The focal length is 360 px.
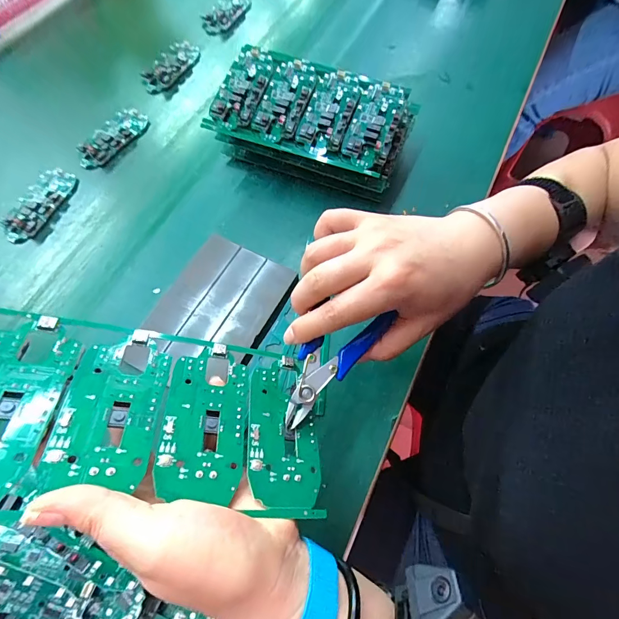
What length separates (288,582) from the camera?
161 millimetres

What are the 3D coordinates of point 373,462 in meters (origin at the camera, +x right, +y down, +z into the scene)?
(0.054, 0.127, 0.289)

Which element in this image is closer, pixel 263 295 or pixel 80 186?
pixel 263 295

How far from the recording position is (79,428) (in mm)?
183

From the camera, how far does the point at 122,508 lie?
15.0cm

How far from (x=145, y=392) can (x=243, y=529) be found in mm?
94

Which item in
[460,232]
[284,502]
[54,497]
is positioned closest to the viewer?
[54,497]

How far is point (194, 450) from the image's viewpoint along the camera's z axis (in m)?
0.20

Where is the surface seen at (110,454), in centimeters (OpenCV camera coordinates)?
(-9.9, 7.3, 18.0)

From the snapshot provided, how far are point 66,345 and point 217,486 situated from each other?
0.12 meters

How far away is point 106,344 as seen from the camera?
21.7 centimetres

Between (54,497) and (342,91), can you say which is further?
(342,91)

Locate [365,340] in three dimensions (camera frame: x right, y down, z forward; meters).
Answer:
(0.038, 0.021, 0.236)

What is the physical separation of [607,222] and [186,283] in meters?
0.38

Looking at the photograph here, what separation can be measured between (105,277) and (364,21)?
53.5 centimetres

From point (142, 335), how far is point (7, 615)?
7.04 inches

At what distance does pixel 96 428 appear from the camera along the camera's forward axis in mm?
186

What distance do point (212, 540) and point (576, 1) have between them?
1248mm

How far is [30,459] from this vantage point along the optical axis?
0.17m

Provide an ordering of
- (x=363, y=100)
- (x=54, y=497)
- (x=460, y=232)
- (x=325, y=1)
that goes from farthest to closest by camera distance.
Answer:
1. (x=325, y=1)
2. (x=363, y=100)
3. (x=460, y=232)
4. (x=54, y=497)

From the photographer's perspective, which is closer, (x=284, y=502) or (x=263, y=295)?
(x=284, y=502)

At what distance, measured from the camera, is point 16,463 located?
164 mm

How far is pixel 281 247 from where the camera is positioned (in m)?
0.37
